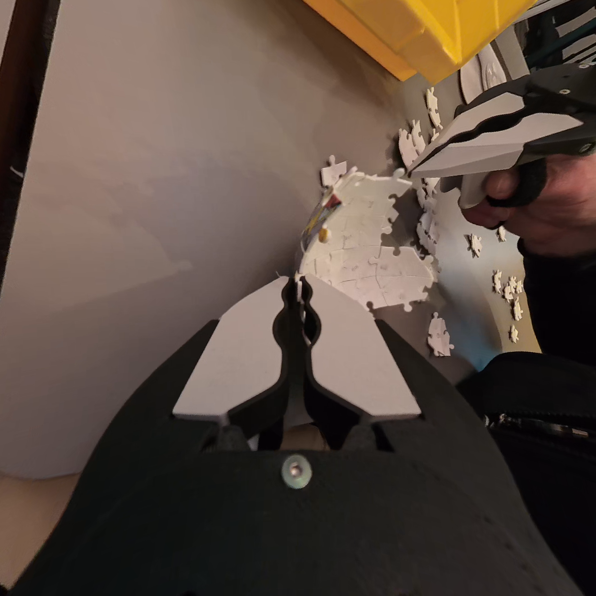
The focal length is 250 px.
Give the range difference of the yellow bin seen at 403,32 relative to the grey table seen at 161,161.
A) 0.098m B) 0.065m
B)
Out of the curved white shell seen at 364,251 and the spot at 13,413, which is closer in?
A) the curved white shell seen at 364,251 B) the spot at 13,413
B)
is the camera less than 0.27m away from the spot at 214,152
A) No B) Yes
B)
